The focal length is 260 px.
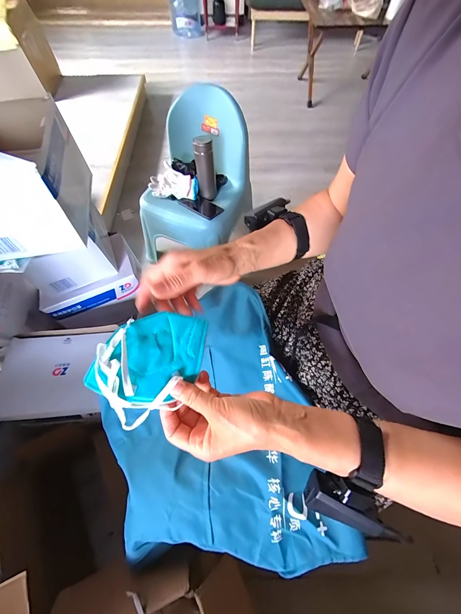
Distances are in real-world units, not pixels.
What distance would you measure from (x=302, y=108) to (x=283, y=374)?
2010 mm

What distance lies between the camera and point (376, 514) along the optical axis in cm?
24.9

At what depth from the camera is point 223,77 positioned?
75.07 inches

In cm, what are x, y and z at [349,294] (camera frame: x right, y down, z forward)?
(12.7, -1.4, 27.6)

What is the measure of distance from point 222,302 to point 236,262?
164mm

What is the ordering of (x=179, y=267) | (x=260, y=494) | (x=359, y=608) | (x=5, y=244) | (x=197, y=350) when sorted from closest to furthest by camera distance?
(x=197, y=350) → (x=179, y=267) → (x=260, y=494) → (x=5, y=244) → (x=359, y=608)

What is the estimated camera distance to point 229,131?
887 millimetres

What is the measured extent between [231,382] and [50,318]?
568mm

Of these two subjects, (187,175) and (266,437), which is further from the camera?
(187,175)

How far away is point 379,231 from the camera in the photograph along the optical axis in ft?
0.745

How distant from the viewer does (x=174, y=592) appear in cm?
43.1

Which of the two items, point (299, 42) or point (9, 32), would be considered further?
point (299, 42)

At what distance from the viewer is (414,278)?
0.204 meters

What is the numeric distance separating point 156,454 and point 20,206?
45.7cm

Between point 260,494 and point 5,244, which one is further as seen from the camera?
point 5,244

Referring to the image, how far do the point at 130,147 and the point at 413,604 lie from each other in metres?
2.137

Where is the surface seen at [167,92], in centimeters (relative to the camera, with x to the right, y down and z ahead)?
(-44.5, -151.3, 183.0)

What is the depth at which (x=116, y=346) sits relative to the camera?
0.293 meters

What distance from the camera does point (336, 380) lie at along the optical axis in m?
0.358

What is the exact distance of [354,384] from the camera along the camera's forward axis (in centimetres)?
33.8

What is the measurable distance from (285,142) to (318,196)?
4.776 feet

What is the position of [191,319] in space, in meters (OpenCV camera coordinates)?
(-0.047, 0.016, 0.315)

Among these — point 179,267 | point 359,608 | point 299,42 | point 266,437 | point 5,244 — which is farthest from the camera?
point 299,42
